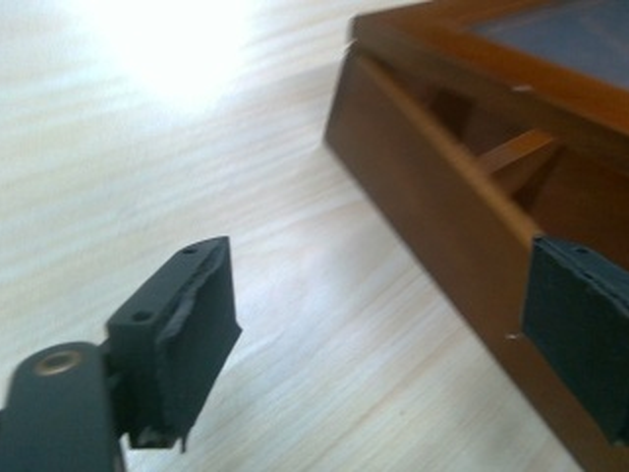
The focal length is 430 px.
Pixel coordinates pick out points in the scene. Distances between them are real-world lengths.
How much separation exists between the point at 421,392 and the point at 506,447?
0.034m

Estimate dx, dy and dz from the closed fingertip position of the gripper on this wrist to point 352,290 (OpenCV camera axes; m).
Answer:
(-0.001, 0.013, 0.052)

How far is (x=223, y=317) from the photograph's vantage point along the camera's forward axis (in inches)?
3.54

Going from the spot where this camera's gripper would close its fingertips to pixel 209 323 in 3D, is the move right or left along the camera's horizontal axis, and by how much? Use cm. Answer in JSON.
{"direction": "left", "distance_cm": 3.6}

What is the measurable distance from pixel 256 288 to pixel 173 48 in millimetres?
133

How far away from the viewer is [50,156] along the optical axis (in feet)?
0.560

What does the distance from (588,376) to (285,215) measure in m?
0.124

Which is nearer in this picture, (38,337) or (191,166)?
(38,337)

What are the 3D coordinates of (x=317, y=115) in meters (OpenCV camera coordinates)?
(0.002, -0.059, 0.208)

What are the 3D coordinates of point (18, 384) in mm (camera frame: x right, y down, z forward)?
(-40, 20, 60)

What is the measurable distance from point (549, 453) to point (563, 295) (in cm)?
9.8

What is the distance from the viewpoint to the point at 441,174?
0.146m

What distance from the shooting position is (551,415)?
147mm

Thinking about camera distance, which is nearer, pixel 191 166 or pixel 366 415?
pixel 366 415

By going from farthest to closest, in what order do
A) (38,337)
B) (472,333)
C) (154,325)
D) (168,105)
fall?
(168,105) > (472,333) > (38,337) > (154,325)

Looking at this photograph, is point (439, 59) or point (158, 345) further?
point (439, 59)

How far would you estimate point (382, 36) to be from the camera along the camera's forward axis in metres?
0.151

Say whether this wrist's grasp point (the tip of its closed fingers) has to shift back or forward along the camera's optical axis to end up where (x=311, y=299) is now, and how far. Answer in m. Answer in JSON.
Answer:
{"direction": "forward", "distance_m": 0.047}

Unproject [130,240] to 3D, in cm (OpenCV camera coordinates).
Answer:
(-6.7, 0.2, 15.9)

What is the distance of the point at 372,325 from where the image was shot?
0.158 meters

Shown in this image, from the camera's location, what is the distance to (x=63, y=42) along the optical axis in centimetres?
20.2

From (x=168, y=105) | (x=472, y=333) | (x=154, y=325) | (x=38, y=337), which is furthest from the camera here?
(x=168, y=105)

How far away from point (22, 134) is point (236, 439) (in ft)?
0.470

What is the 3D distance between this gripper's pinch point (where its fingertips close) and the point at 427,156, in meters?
0.056

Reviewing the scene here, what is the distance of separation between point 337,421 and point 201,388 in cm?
7.3

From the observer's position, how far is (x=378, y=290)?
0.546ft

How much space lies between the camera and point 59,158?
17.1 centimetres
